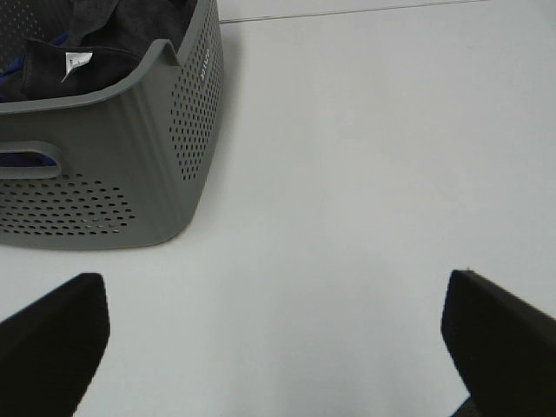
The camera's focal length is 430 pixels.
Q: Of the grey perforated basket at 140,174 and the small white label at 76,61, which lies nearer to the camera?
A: the grey perforated basket
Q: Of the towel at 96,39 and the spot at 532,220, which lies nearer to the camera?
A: the spot at 532,220
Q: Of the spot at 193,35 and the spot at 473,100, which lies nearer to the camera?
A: the spot at 193,35
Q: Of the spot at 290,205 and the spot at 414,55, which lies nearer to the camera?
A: the spot at 290,205
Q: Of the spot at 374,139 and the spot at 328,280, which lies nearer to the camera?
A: the spot at 328,280
